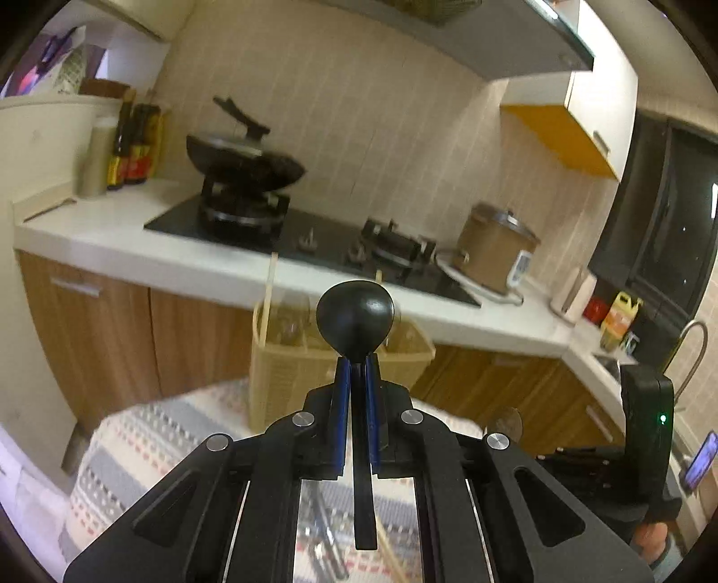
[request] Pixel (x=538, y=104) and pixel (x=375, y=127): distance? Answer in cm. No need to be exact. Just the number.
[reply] 61
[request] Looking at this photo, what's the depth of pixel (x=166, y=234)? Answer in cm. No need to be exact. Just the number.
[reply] 37
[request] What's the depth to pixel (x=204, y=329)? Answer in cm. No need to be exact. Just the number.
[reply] 40
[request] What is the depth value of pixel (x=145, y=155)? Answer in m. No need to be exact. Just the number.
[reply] 0.53
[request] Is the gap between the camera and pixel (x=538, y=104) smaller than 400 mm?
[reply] nope
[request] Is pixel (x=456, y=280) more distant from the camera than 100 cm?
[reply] nope
